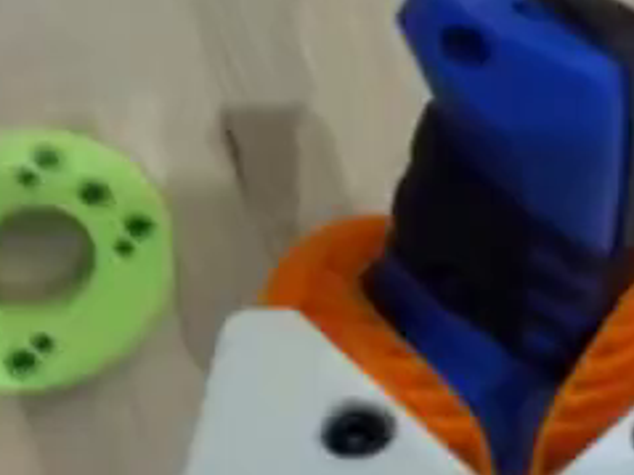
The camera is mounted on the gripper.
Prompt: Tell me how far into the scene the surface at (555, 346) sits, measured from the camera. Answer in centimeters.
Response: 16 cm

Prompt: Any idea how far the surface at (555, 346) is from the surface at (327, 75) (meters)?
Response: 0.25 m

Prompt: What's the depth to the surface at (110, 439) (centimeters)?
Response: 39 cm

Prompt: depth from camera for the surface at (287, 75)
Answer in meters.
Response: 0.39 m

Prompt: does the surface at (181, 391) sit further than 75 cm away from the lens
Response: nope

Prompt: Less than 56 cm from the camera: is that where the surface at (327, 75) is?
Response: yep

